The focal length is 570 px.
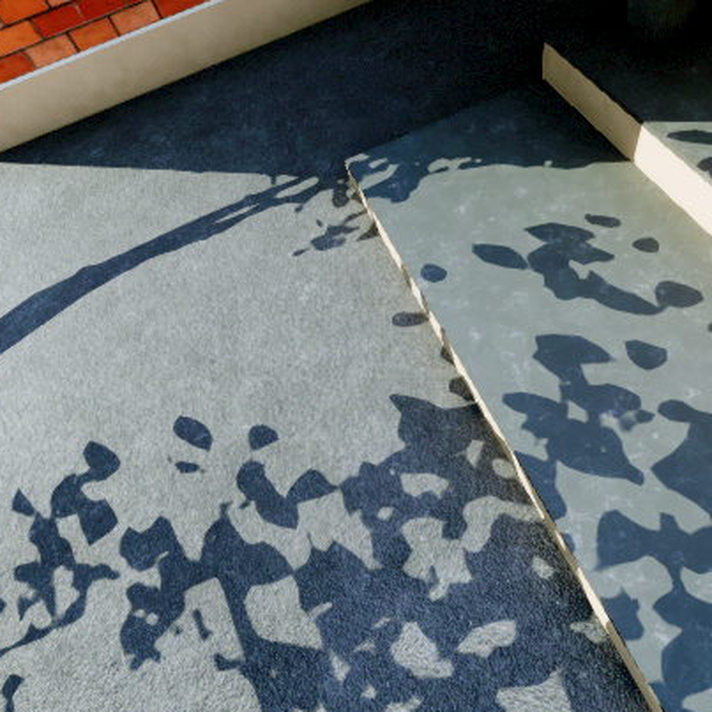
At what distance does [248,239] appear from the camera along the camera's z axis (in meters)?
2.62

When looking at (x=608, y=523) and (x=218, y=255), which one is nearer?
(x=608, y=523)

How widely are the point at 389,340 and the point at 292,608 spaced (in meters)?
0.98

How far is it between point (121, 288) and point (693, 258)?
2368 mm

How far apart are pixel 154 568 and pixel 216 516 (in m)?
0.25

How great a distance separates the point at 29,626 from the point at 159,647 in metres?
0.48

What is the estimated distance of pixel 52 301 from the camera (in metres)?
2.69

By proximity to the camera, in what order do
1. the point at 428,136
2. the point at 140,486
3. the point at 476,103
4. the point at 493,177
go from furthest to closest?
1. the point at 476,103
2. the point at 428,136
3. the point at 493,177
4. the point at 140,486

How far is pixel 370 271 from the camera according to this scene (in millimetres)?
2377

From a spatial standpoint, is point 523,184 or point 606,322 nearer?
point 606,322

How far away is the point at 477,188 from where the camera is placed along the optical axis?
7.48ft

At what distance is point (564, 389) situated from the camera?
5.86 feet

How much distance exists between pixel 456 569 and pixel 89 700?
118 cm

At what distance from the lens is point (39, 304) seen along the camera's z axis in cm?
269

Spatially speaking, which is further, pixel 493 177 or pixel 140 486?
pixel 493 177

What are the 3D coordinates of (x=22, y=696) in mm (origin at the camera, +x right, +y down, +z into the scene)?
(-1028, 1046, 1841)

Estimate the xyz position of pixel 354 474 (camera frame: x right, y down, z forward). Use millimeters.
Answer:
(-3, 399, 1959)

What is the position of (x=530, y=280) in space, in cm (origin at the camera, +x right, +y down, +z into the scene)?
(63, -28, 201)

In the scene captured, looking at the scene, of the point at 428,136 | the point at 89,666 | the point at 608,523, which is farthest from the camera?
the point at 428,136

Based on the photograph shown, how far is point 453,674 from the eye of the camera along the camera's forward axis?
1617mm

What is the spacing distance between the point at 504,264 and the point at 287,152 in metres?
1.40

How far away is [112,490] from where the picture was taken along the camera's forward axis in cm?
213

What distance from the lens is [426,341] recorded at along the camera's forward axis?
215cm
